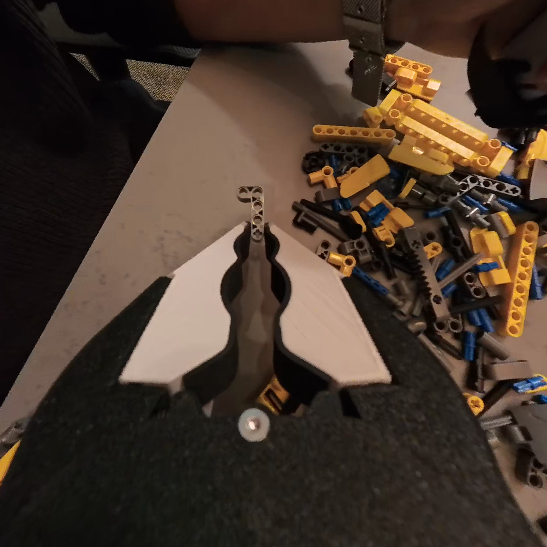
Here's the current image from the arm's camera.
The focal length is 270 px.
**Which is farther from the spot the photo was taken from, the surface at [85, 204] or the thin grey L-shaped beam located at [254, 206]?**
The surface at [85, 204], it's more distant.

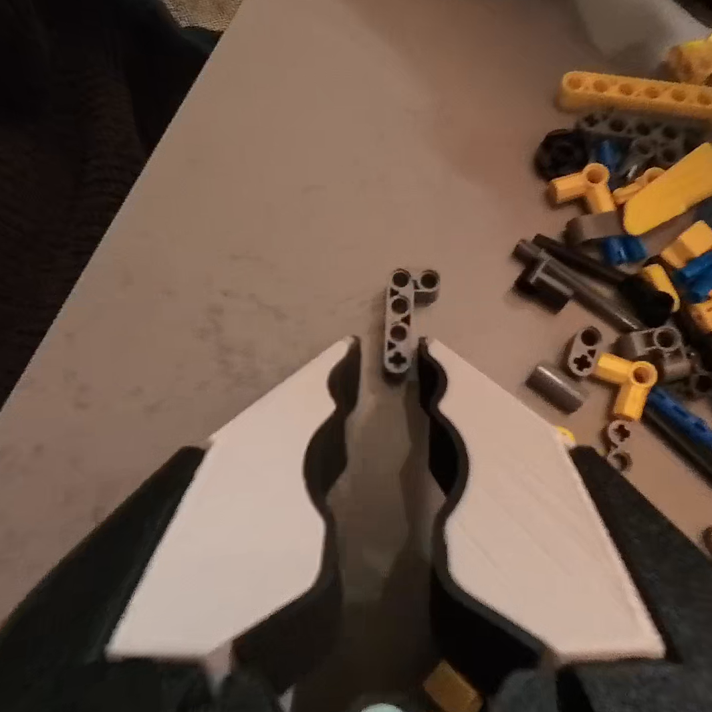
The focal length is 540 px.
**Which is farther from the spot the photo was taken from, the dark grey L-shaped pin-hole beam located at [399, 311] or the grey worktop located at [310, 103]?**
The grey worktop, it's more distant.

